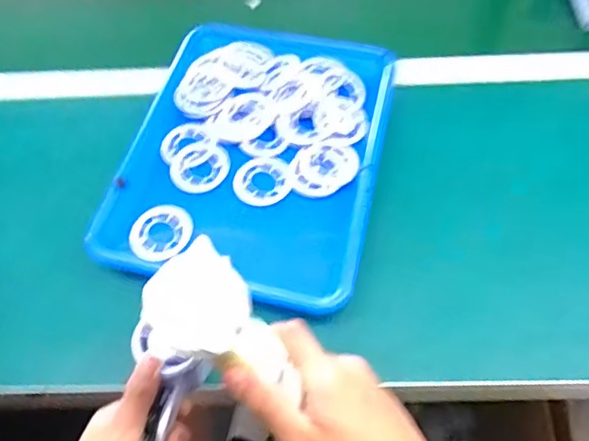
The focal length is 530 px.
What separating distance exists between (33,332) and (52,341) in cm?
2.1

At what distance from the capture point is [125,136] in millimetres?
609

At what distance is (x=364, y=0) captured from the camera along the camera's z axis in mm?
1428

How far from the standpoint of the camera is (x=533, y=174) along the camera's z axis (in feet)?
2.046

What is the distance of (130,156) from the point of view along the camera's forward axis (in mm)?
546

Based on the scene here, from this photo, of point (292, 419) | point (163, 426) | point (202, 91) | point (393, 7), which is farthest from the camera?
point (393, 7)

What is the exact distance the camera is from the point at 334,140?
56.7 centimetres

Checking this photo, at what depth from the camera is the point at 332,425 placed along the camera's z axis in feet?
1.002

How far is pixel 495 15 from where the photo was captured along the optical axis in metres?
1.190

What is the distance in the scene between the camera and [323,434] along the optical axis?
0.999ft

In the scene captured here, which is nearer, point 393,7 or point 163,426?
point 163,426

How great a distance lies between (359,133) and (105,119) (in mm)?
289

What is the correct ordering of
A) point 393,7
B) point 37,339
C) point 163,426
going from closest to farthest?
point 163,426 → point 37,339 → point 393,7

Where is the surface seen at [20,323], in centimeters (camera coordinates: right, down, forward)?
(-27.2, 10.3, 51.5)

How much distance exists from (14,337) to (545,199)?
590mm

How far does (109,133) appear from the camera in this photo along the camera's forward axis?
60.1 cm

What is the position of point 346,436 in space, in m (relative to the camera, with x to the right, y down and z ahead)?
(0.029, 0.122, 0.303)

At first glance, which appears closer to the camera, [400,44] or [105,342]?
[105,342]

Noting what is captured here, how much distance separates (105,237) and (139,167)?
0.086 metres

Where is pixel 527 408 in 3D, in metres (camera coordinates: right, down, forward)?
(0.401, 0.325, 0.948)

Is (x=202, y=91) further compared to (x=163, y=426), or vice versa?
(x=202, y=91)

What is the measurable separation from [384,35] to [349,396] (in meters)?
1.316

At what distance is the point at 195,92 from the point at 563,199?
43.4cm
